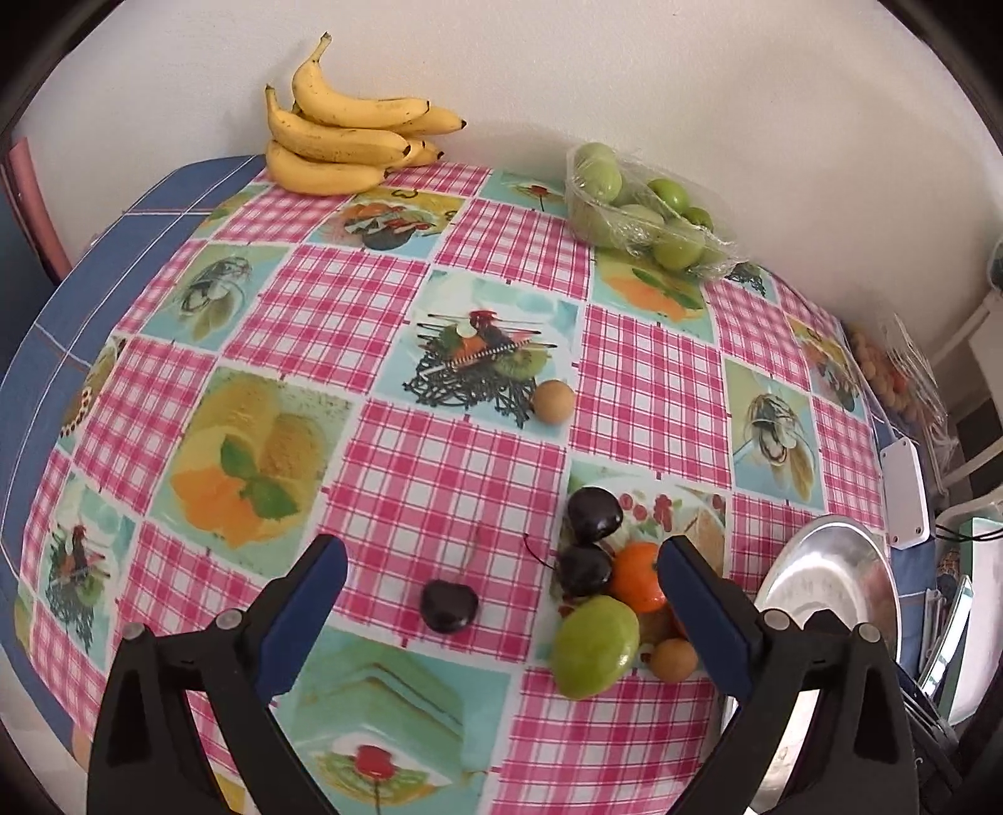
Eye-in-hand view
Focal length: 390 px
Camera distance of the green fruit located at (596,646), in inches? About 5.9 in from the camera.
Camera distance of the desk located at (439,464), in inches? About 8.3 in from the camera.
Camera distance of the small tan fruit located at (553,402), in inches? About 8.6 in from the camera.
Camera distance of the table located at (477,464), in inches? About 8.5 in from the camera.
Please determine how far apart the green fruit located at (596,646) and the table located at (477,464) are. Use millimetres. Roughly 116 mm.
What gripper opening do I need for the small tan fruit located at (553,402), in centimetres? 2.5 cm or so.
